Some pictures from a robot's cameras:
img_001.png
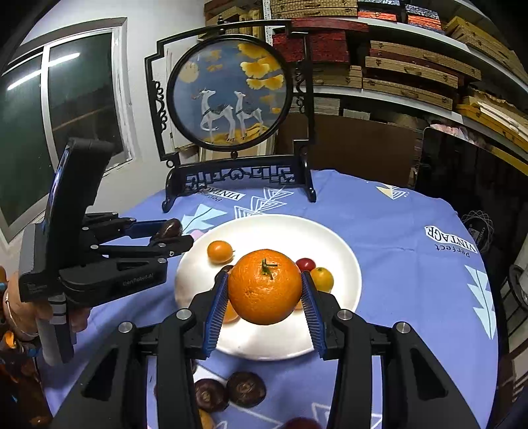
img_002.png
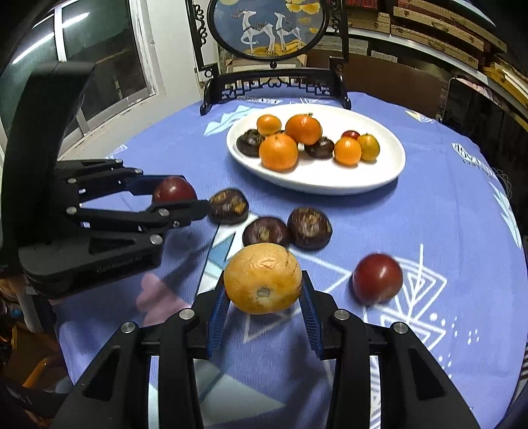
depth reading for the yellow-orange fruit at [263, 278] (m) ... 0.095
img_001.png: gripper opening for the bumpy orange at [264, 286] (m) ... 0.040
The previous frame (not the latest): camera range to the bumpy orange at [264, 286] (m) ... 0.098
